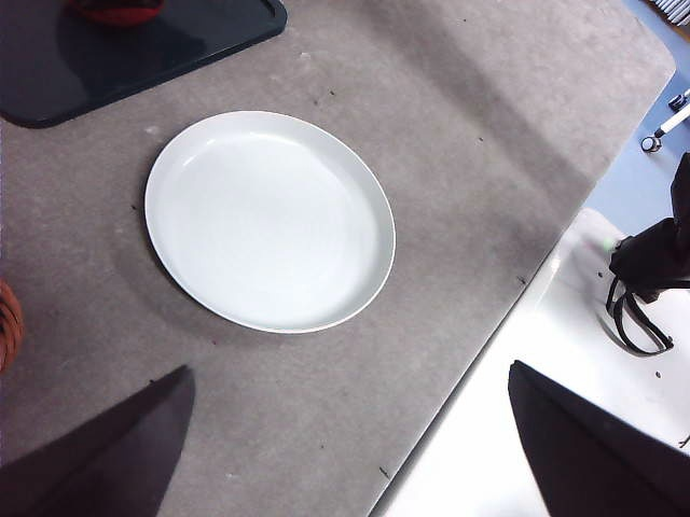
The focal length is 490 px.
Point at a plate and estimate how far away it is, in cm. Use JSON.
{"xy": [270, 220], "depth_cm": 37.4}
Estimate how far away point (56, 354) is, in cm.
28.4
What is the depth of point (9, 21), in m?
0.359
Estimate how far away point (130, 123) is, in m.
0.368
